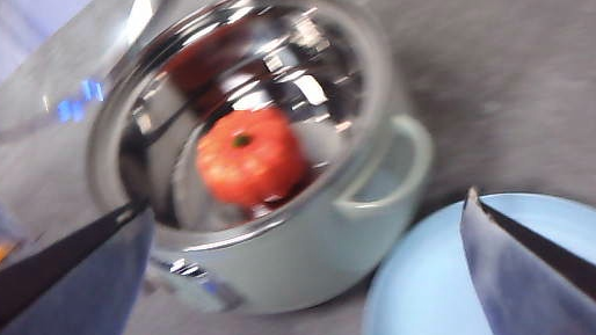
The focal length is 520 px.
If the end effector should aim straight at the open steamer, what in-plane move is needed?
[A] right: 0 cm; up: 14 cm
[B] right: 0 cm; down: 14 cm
[B]
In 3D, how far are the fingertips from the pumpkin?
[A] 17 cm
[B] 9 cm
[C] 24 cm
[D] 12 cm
[C]
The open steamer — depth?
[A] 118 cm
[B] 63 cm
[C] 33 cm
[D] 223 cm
[C]
